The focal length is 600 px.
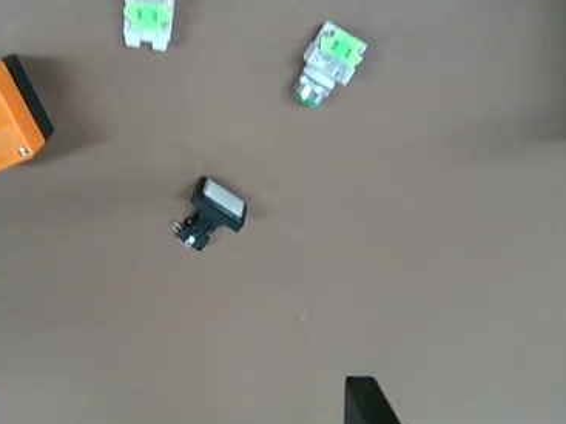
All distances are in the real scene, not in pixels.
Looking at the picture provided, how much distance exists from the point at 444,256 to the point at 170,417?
324 mm

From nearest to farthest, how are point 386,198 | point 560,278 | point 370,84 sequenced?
point 370,84, point 386,198, point 560,278

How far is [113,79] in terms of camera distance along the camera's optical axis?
1.582 ft

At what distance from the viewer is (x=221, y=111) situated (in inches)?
19.78

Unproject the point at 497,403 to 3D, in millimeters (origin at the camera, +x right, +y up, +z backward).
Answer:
(217, -194, -657)

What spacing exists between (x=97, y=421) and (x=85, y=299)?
0.493 ft

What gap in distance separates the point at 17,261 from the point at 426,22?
1.379 ft

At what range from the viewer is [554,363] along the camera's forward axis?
641 mm

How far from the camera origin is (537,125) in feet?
1.751

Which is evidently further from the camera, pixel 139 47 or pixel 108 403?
pixel 108 403

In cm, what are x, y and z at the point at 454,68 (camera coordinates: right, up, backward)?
(14.0, 11.9, -50.6)

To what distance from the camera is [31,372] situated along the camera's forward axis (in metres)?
0.598

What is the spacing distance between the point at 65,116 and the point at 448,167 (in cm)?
33.6

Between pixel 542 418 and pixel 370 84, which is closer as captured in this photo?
pixel 370 84

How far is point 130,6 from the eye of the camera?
43.6cm

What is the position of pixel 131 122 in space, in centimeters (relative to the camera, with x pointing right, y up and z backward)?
(-13.0, 7.7, -49.9)

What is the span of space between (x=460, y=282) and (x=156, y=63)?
13.68 inches

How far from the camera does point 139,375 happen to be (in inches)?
23.97

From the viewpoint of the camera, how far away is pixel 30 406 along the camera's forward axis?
2.018ft

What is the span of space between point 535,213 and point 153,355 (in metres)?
0.385

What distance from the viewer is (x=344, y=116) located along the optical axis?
0.514m

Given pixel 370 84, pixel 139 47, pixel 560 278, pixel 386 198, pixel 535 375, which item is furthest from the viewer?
pixel 535 375

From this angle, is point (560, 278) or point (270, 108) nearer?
point (270, 108)
